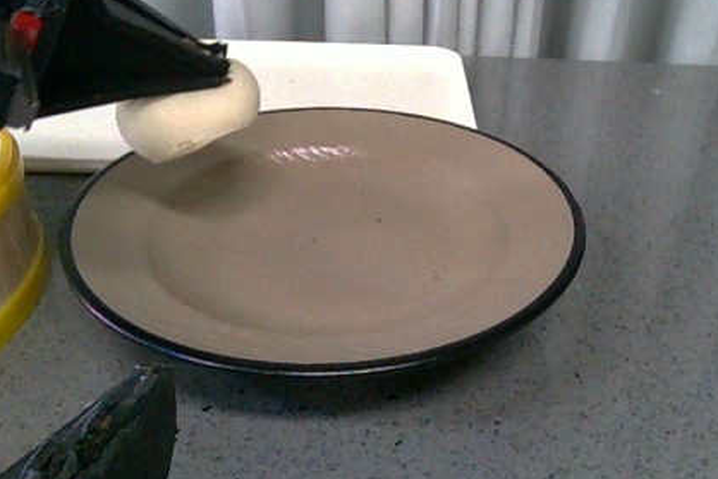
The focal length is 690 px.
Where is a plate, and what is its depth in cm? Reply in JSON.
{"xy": [334, 241], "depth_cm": 33.2}
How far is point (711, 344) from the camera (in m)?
0.30
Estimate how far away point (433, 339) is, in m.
0.23
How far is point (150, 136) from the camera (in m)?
0.29
